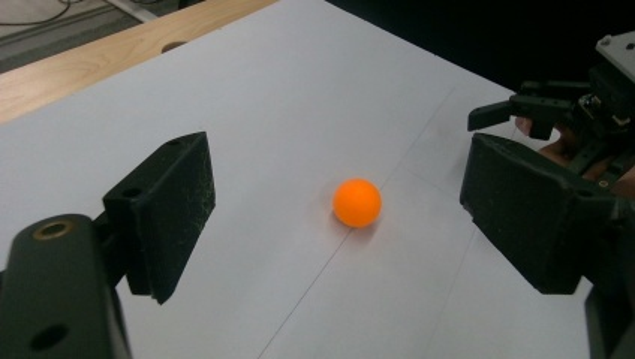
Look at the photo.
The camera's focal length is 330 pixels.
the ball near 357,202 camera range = 25.4 centimeters
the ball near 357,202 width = 3.8 centimeters
